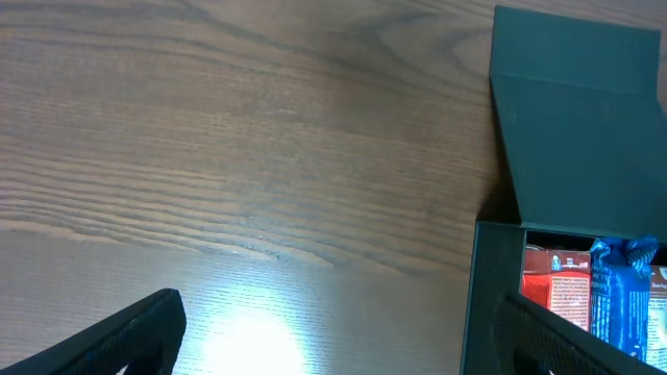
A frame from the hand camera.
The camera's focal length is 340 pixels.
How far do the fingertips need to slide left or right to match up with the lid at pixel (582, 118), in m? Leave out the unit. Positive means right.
0.26
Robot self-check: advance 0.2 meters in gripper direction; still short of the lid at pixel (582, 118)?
Yes
